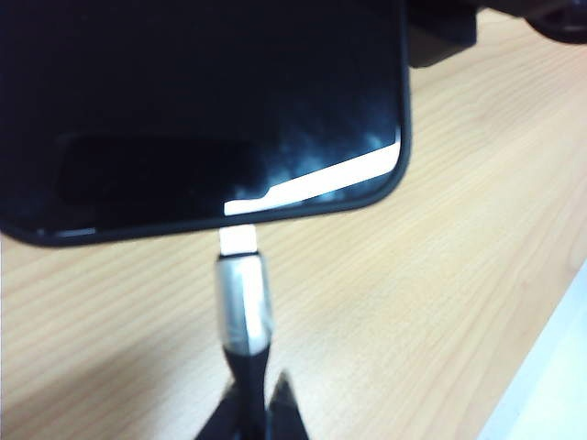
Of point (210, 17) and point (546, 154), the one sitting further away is point (546, 154).
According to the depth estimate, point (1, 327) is 11.5cm from the camera.
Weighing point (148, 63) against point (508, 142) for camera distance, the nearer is point (148, 63).
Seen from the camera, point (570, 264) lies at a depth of 30.7cm.
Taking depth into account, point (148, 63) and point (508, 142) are 30.3cm apart.
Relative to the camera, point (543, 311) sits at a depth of 26.8cm.
